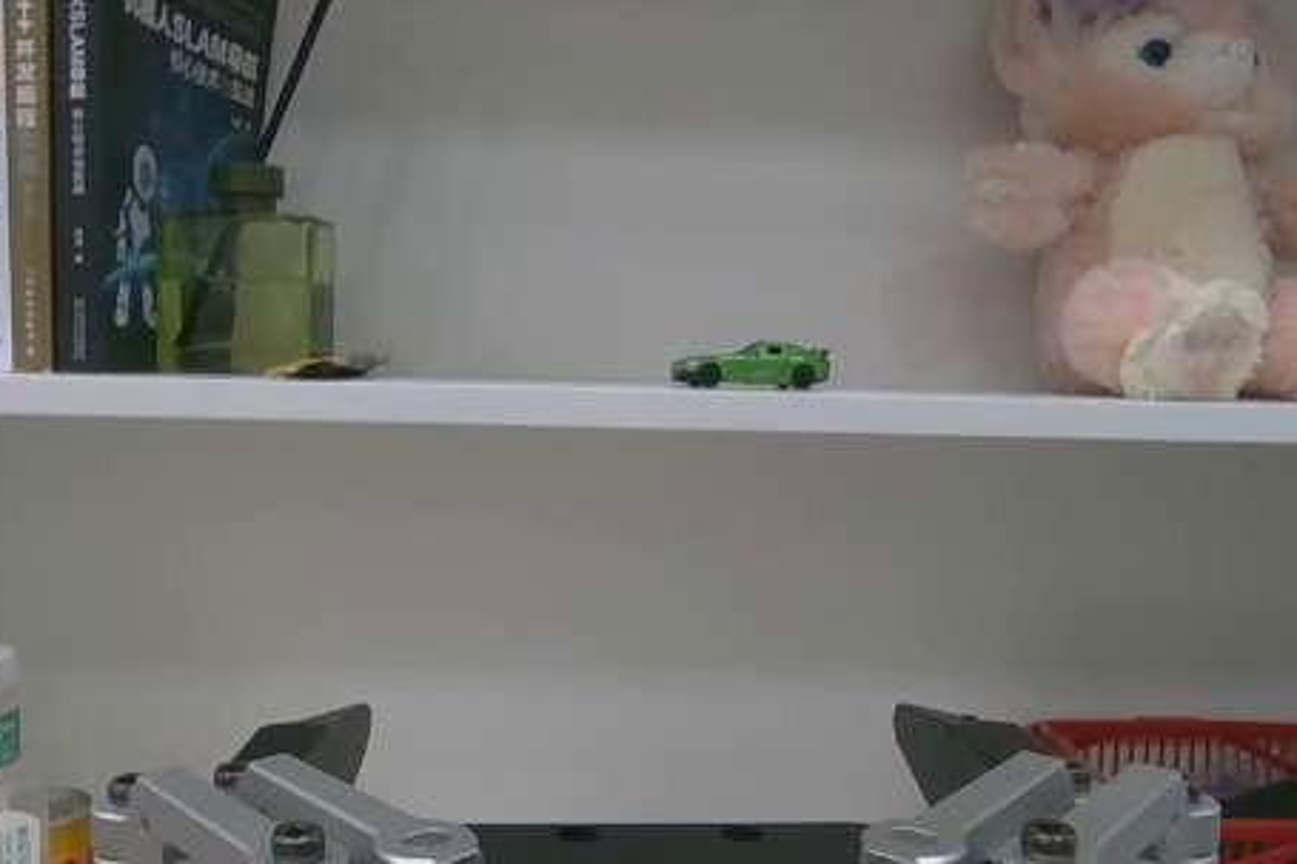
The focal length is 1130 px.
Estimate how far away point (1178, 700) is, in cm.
79.0
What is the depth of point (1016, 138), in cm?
74.8
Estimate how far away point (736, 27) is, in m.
0.735
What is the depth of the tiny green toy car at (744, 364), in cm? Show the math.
Actual span ≈ 8.3 cm
Endpoints: (674, 364), (833, 364)
Span in pixels = 833 - 674 = 159 px
Depth = focal length * actual span / span in pixels = 1130 * 8.3 / 159 = 59.0 cm
